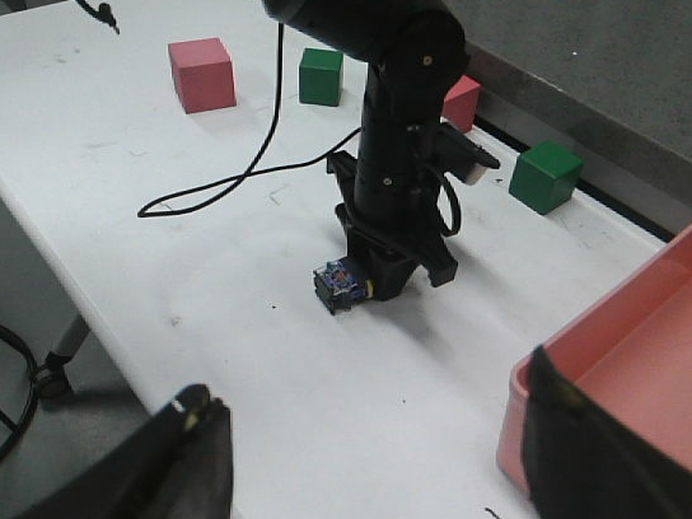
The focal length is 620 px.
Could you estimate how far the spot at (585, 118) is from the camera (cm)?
around 62.6 cm
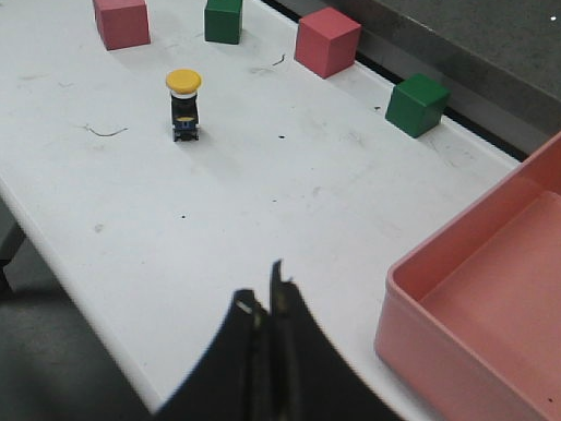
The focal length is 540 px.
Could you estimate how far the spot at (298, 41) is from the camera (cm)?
around 71.4 cm
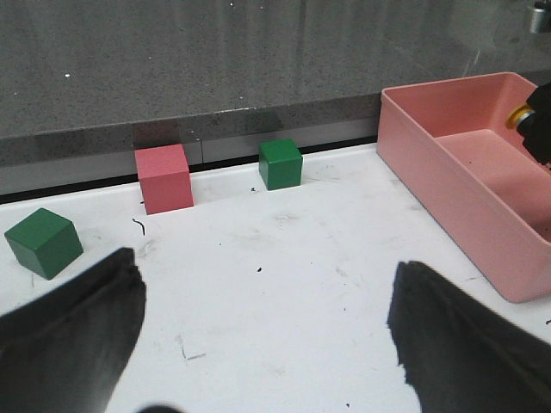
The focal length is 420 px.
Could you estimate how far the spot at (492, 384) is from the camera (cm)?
around 7.2 cm
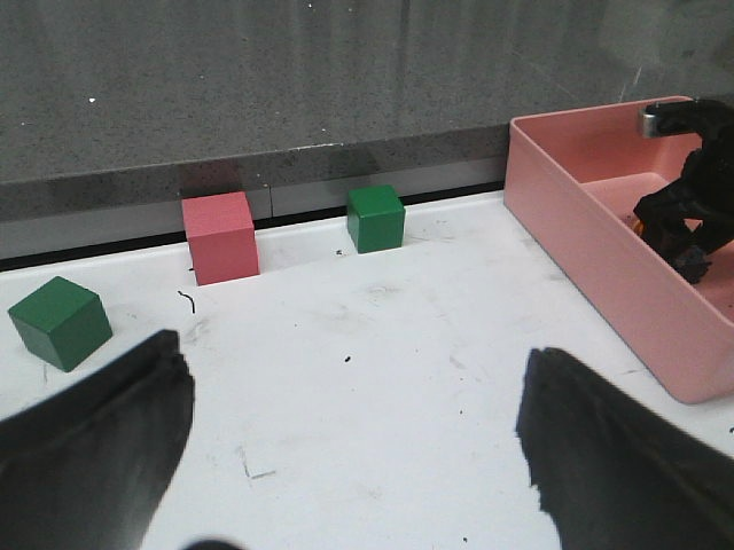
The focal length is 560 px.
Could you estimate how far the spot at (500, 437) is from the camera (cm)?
around 42.8 cm
